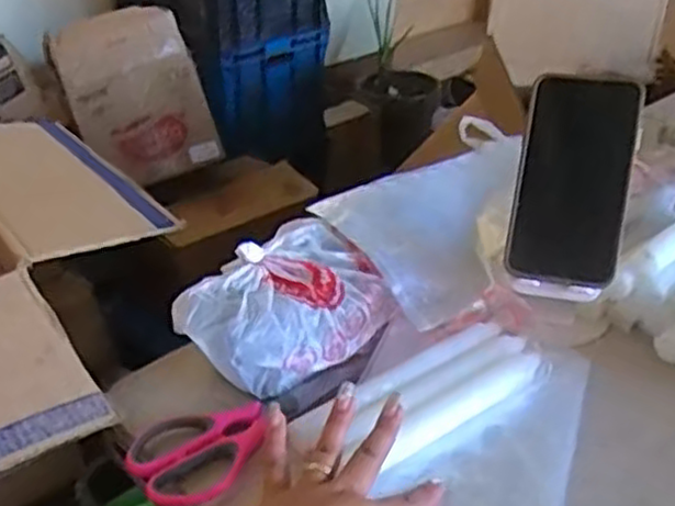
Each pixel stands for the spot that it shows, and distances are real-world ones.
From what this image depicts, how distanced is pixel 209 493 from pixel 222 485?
0.45 inches

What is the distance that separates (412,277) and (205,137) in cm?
115.8

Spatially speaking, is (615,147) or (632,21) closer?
(615,147)

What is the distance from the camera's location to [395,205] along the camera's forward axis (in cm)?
69.9

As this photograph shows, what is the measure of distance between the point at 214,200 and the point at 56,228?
948mm

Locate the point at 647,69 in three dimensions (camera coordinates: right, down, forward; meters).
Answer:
(0.576, -0.340, 1.513)

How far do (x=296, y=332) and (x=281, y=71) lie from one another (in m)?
1.622

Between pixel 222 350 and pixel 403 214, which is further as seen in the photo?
pixel 403 214

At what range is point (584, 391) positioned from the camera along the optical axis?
57.8 centimetres

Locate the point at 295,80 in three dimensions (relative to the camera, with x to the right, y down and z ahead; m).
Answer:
(-0.116, -0.464, 2.130)

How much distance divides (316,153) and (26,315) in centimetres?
180.5

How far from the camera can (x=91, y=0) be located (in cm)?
234.8

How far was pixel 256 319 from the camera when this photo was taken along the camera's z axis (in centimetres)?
55.4

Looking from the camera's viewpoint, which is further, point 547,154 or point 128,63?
point 128,63

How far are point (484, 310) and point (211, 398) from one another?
226mm

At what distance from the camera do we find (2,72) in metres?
1.517

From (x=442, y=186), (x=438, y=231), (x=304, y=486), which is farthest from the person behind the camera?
(x=442, y=186)

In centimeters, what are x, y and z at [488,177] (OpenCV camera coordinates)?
(14.7, -7.3, 77.6)

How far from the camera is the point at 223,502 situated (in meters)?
0.504

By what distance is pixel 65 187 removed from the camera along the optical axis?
0.742m

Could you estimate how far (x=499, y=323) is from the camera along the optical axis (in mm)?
616

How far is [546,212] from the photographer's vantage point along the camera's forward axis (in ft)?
2.051

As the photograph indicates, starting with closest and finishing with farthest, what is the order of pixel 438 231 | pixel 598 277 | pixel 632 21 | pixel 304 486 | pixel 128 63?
pixel 304 486 → pixel 598 277 → pixel 438 231 → pixel 632 21 → pixel 128 63
